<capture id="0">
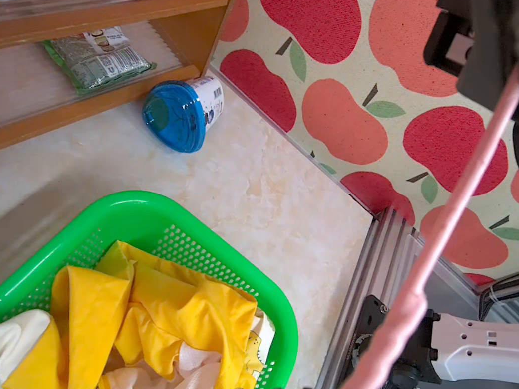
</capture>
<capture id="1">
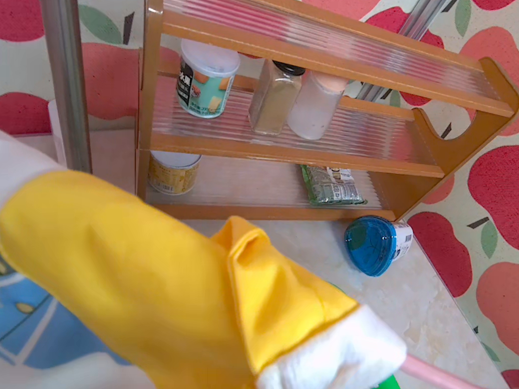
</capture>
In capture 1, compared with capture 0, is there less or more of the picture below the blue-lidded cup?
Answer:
less
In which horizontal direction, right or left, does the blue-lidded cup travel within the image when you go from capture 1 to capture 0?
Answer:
left
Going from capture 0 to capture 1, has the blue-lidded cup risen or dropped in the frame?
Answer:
dropped
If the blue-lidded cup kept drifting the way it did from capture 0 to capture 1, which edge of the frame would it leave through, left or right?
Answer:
right
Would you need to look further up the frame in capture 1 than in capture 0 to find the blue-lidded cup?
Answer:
no
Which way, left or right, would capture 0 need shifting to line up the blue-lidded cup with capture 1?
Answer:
right
